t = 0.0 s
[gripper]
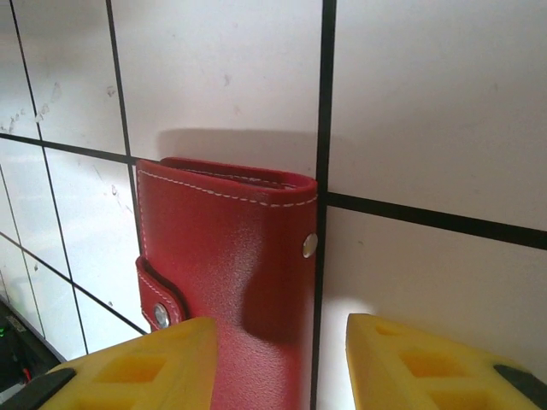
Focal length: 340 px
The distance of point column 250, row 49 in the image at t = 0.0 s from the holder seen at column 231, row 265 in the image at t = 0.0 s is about 2.5 inches.
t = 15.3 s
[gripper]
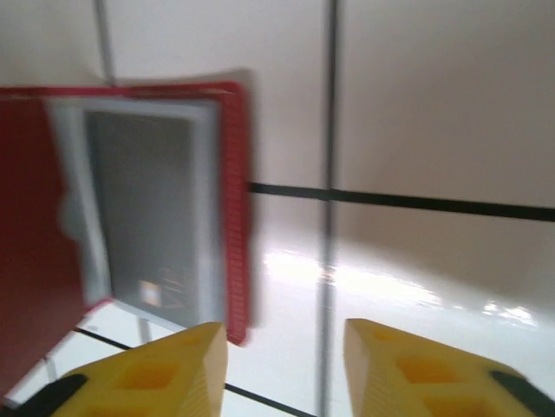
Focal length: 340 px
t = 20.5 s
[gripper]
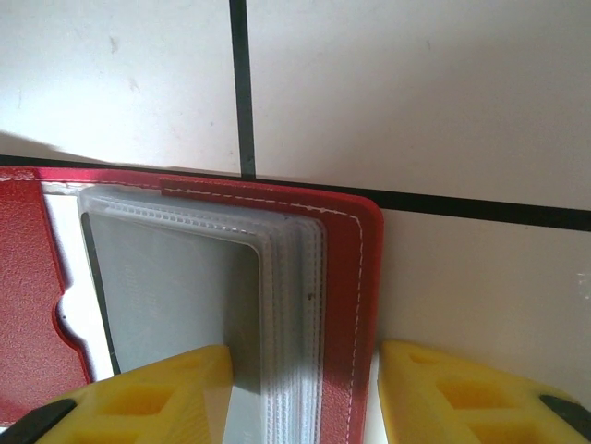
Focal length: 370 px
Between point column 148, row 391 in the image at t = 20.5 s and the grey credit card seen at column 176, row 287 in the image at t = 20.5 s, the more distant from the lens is the grey credit card seen at column 176, row 287 in the image at t = 20.5 s.
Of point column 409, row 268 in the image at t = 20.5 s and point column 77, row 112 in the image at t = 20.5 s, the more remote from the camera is point column 77, row 112 in the image at t = 20.5 s.
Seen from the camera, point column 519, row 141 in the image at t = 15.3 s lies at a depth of 3.6 inches.
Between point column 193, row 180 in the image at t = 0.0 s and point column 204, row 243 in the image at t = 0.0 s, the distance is 0.7 inches.
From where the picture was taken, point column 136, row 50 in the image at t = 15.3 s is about 5.4 inches away.
